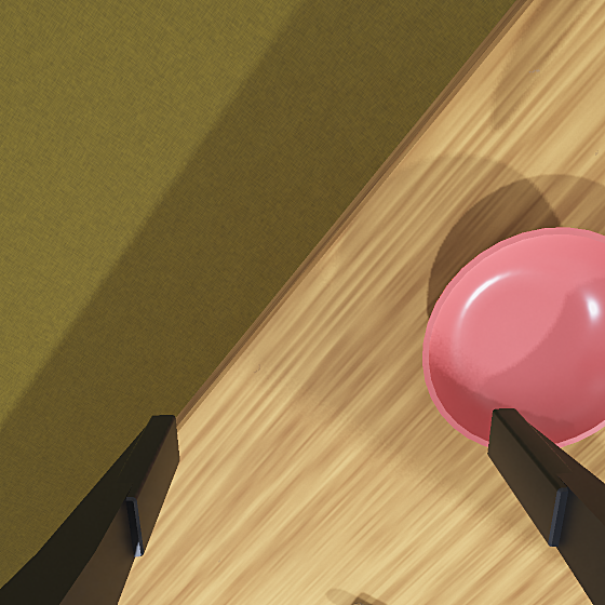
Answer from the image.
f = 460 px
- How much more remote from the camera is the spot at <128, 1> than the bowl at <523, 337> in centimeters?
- Roughly 61.0 centimetres farther from the camera.
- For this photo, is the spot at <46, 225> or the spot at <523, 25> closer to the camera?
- That's the spot at <523, 25>.
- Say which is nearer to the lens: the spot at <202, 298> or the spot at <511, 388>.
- Pretty sure it's the spot at <511, 388>.
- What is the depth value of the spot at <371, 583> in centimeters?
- Around 28.4 centimetres.
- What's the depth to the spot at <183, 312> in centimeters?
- Estimated at 101.4 centimetres.
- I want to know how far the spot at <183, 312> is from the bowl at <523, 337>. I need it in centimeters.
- The distance is about 86.5 centimetres.
